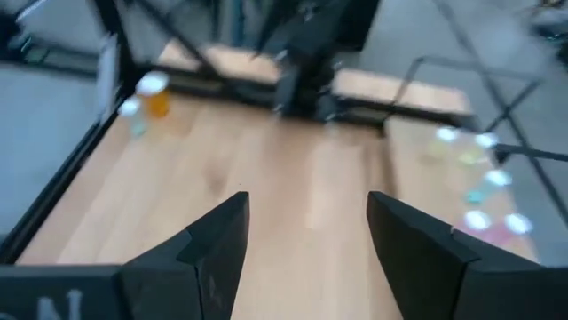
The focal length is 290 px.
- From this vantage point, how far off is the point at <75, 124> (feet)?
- approx. 4.5 ft
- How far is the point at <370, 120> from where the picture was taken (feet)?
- approx. 2.0 ft
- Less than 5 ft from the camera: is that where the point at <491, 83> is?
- nope
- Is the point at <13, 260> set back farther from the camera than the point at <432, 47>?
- nope
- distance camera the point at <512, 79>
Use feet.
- approx. 7.9 ft
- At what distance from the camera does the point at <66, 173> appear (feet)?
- approx. 1.5 ft
